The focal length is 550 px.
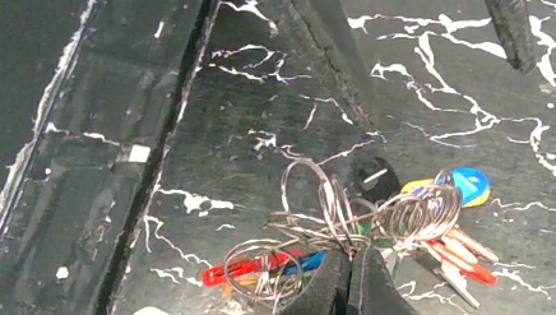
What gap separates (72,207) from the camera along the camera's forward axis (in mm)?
325

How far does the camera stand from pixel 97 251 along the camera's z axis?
0.315m

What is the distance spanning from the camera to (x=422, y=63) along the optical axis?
32.4cm

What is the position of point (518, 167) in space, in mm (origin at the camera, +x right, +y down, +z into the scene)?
(135, 5, 295)

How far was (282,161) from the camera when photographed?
0.315 meters

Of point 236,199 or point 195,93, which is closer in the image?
point 236,199

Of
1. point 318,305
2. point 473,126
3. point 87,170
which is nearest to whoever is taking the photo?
point 318,305

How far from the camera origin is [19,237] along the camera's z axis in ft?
1.058

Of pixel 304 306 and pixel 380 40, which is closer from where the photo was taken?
pixel 304 306

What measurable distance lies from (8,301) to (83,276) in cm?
3.9

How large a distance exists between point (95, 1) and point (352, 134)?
0.177 m

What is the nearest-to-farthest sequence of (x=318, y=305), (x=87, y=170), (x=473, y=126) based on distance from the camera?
(x=318, y=305) < (x=473, y=126) < (x=87, y=170)

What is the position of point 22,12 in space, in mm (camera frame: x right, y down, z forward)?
(-148, -85, 367)

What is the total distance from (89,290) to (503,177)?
23.1cm

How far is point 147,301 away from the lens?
300 mm

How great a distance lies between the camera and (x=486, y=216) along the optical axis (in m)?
0.289

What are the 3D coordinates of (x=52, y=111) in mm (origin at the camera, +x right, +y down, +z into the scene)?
(-125, -25, 346)

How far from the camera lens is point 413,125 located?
31.2 centimetres

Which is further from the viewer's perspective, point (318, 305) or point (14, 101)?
point (14, 101)

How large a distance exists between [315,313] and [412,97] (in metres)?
0.243

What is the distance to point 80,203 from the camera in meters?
0.325

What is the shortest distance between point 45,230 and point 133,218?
0.154 feet

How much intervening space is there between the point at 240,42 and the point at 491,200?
6.85 inches
